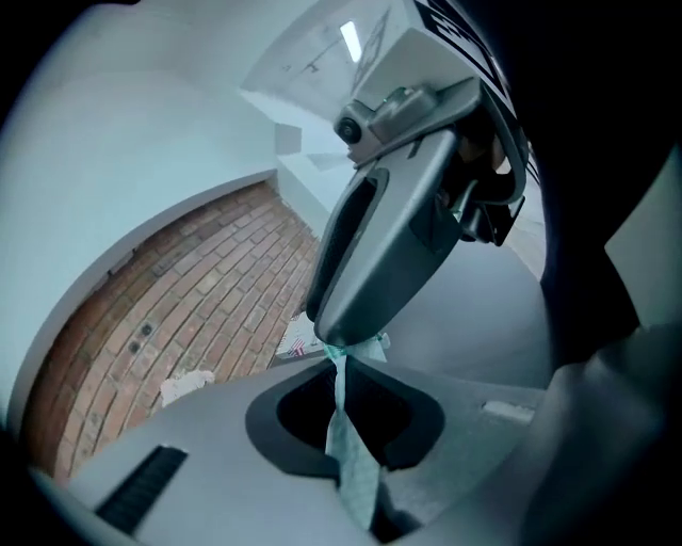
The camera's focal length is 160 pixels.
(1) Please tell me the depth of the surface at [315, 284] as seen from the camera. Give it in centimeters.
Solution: ~10.9 centimeters
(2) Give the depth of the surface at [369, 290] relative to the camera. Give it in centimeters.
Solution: ~6.7 centimeters
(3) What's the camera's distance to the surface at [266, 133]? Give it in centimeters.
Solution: ~76.5 centimeters
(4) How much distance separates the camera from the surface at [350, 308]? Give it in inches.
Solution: ~2.7 inches
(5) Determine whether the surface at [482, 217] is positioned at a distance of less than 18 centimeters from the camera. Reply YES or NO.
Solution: YES
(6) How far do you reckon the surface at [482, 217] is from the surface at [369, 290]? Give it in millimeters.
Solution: ~114 millimeters
